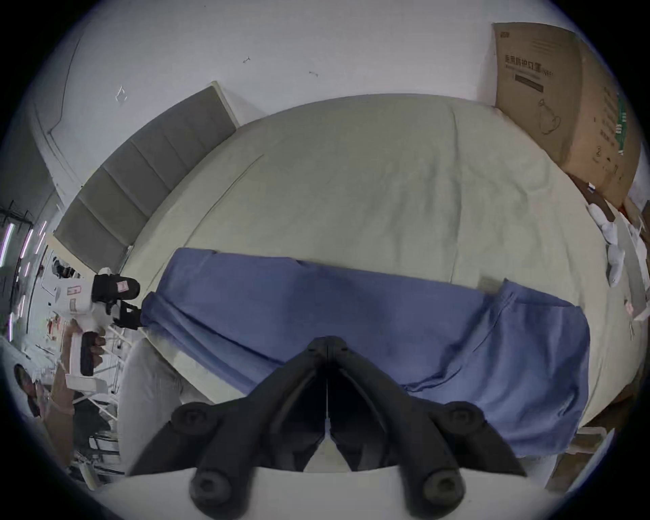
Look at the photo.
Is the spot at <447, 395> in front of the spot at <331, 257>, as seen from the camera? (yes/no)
yes

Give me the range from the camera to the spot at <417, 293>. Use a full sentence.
From the viewpoint of this photo, the spot at <417, 293> is 178 mm away.

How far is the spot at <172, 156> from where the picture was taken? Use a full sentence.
The spot at <172, 156> lies at roughly 632 mm from the camera.

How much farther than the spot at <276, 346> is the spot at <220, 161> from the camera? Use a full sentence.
The spot at <220, 161> is more remote from the camera than the spot at <276, 346> by 422 mm.

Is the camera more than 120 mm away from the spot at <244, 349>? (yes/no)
yes

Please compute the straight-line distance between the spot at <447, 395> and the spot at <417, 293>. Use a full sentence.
Taking depth into account, the spot at <447, 395> and the spot at <417, 293> are 105 mm apart.

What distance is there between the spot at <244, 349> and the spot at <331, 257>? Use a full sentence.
As the crow flies, the spot at <244, 349> to the spot at <331, 257> is 146 mm.

